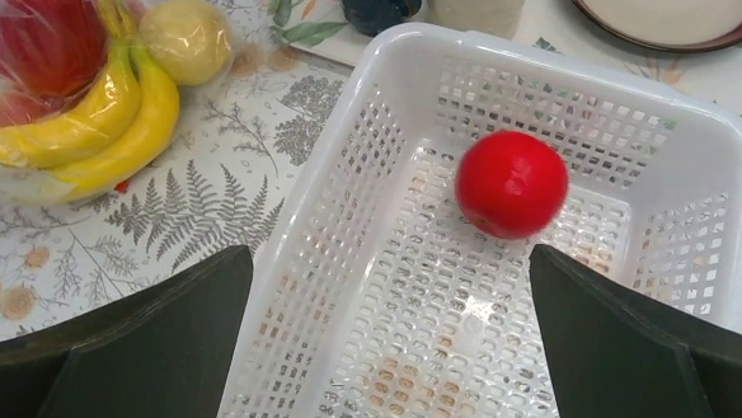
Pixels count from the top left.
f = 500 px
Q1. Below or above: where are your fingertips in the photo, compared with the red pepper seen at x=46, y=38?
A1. below

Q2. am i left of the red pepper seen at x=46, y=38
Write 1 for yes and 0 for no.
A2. 0

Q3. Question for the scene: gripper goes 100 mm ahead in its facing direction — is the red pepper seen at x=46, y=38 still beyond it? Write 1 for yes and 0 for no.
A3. 1

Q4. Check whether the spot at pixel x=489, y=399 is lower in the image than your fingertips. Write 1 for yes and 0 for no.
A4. 1

